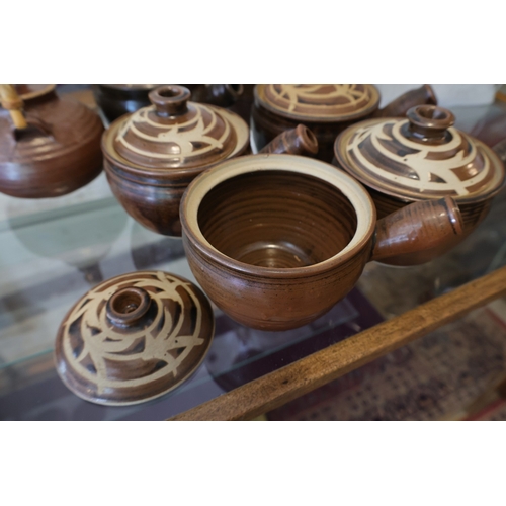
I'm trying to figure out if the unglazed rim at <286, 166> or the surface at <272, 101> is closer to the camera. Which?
unglazed rim at <286, 166>

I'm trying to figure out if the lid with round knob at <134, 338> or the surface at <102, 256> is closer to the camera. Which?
lid with round knob at <134, 338>

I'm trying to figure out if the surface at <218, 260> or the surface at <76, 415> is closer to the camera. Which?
surface at <218, 260>

